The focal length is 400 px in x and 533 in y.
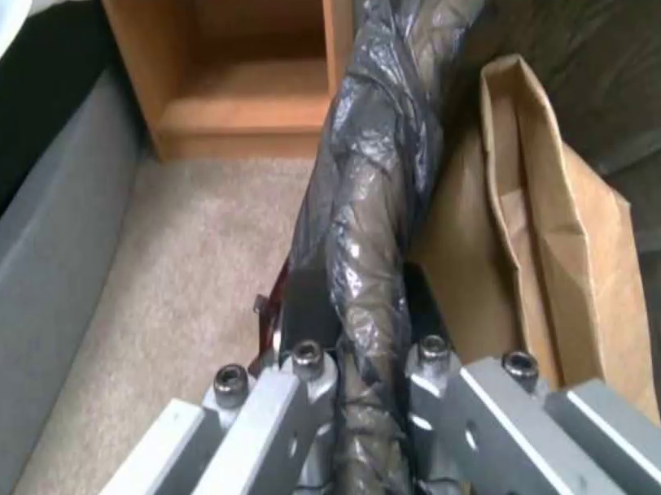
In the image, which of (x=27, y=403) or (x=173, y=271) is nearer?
(x=27, y=403)

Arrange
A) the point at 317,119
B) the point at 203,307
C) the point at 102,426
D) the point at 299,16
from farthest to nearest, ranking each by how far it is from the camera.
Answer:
the point at 299,16 > the point at 317,119 > the point at 203,307 > the point at 102,426

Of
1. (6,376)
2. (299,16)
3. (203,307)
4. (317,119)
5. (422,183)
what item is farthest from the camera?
(299,16)

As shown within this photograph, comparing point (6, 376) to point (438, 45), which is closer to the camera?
point (438, 45)

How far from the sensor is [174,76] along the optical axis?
84.5 cm

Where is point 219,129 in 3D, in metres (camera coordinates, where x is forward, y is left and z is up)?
(0.786, 0.224, 0.177)

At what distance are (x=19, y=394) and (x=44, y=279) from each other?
11.4cm

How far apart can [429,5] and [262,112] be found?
2.268ft

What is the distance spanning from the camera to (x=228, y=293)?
0.642 meters

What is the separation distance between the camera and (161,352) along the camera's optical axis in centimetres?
59.5

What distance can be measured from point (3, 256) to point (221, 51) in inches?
23.61

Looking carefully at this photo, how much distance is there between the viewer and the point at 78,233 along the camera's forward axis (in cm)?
58.4

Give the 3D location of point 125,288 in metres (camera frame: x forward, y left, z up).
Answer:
(0.664, 0.352, -0.054)

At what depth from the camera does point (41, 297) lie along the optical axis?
1.688ft

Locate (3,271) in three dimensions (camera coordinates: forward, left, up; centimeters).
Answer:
(46.0, 39.7, -2.2)

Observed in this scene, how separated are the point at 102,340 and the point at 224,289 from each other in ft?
0.653

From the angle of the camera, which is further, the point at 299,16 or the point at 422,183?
the point at 299,16

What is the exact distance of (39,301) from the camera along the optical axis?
0.510 m

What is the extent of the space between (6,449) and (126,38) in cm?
51.4

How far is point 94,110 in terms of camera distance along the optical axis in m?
0.625

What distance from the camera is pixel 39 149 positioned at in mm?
528

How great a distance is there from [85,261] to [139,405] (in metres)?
0.191

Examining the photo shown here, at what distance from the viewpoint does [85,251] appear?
23.43 inches
